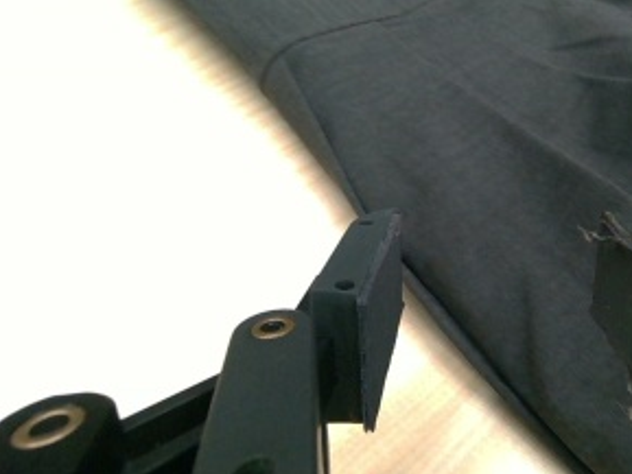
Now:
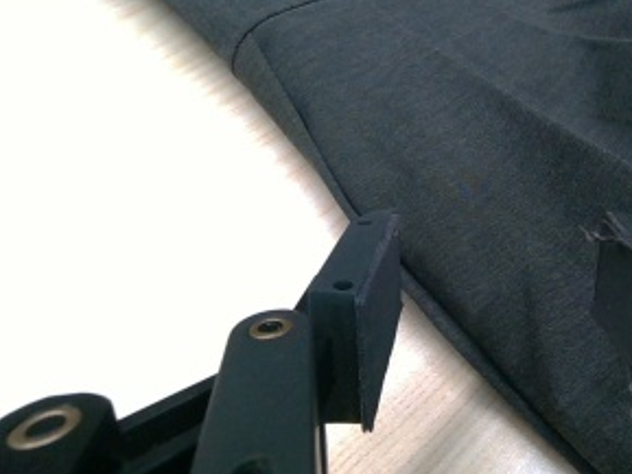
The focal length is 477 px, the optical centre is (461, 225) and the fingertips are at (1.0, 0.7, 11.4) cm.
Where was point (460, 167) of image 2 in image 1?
[468, 185]
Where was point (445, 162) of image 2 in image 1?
[455, 180]
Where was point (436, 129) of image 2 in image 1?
[447, 151]
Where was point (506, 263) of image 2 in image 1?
[507, 273]
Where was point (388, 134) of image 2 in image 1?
[404, 153]
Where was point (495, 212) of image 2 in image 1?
[498, 227]
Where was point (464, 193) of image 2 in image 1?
[471, 208]
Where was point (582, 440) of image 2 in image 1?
[572, 435]
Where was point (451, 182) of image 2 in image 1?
[460, 198]
